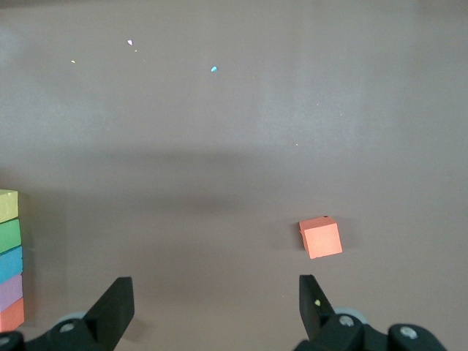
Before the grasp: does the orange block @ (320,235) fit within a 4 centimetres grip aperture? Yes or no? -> No.
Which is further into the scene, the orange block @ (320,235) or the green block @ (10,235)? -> The green block.
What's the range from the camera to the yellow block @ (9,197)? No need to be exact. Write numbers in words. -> Sixty centimetres.
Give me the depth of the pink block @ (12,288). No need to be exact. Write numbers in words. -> Sixty-two centimetres.
